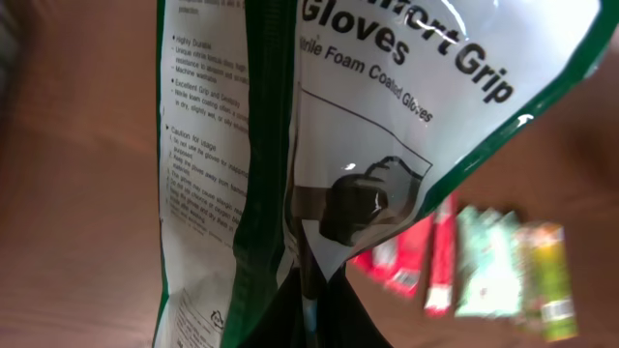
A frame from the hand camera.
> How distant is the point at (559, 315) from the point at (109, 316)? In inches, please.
About 19 inches apart.
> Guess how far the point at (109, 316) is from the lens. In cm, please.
Depth: 30 centimetres.
